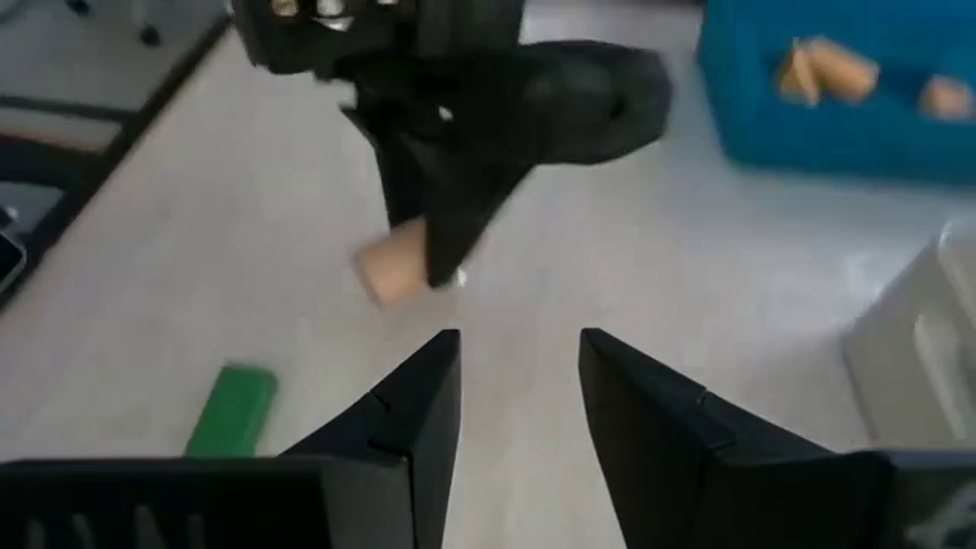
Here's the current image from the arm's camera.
In this shot, the vertical image direction of the green block at pixel (224,436) with respect to the tan cylinder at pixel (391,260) is down.
Moving the green block at pixel (224,436) over to the tan cylinder requires a horizontal shift in the frame to the right.
